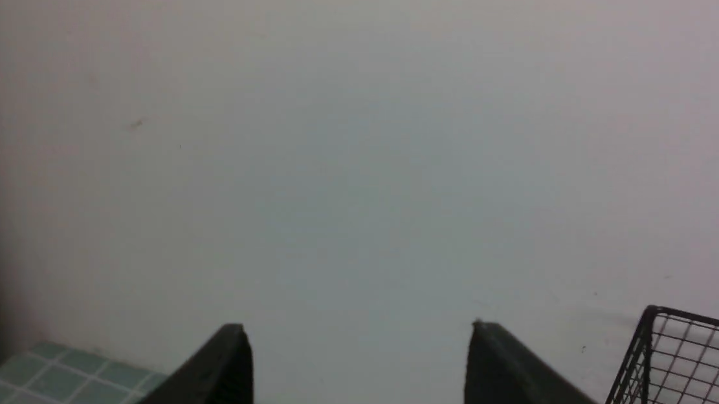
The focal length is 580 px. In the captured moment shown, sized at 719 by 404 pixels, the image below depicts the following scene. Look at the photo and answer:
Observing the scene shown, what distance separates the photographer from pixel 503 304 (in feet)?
1.497

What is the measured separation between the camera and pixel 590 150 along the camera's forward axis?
399 mm

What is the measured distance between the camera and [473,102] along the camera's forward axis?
41.0cm

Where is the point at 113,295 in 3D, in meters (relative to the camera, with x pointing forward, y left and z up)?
(0.580, 0.246, -0.094)

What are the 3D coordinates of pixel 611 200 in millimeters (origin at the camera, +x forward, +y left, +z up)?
(406, -173, 1)

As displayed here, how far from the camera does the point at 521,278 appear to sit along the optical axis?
444 mm

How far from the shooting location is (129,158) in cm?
51.1

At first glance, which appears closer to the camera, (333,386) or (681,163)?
(681,163)

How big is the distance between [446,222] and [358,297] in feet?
0.347

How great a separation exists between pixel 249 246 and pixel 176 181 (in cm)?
8.4

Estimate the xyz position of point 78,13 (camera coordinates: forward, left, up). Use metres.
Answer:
(0.476, 0.227, 0.152)

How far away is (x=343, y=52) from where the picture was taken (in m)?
0.426

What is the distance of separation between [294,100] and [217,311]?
22.3cm

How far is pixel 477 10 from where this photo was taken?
391 millimetres

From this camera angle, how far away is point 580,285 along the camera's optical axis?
431 millimetres

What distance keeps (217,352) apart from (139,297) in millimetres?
514

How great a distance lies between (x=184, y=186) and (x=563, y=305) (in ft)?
1.061

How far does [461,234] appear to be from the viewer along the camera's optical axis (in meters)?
0.447

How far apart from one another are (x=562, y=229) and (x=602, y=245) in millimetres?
29
